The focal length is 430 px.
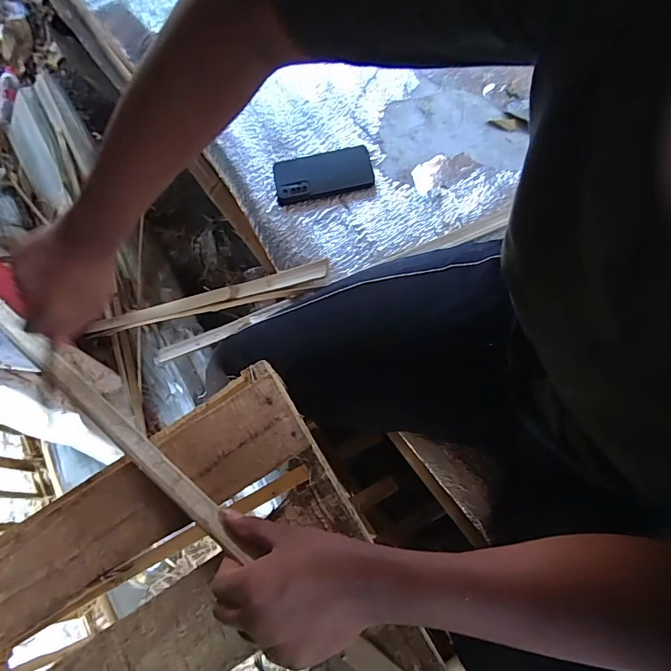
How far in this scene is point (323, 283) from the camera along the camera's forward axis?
606 mm

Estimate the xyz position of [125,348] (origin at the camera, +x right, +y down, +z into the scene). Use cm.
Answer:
(-53.7, 3.5, 111.2)

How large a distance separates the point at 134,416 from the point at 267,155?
2.354 ft

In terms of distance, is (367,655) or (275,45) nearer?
(367,655)

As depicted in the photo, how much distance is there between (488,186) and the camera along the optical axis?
2.254 ft

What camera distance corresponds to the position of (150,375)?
1150 millimetres

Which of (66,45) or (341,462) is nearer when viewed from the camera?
(341,462)

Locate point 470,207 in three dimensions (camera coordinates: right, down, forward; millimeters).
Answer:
(209, -196, 678)

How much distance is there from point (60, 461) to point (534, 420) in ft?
3.683

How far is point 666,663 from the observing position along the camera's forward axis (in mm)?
276

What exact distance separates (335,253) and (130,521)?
44.8 centimetres

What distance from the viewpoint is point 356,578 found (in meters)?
0.322

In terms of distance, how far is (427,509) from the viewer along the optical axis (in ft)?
2.058

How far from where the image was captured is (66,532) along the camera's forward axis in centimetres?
40.4

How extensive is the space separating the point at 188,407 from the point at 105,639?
768mm

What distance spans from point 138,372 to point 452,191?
2.893 ft

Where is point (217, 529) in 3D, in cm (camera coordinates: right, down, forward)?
(-10.1, 16.8, 37.0)

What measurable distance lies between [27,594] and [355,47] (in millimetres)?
526

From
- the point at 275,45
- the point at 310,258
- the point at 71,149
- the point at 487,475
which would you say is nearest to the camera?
the point at 275,45

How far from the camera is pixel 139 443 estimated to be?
1.369 feet

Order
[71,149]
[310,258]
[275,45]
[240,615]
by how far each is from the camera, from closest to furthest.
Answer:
[240,615] → [275,45] → [310,258] → [71,149]

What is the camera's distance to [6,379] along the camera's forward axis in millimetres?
794

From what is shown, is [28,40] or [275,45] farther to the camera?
[28,40]
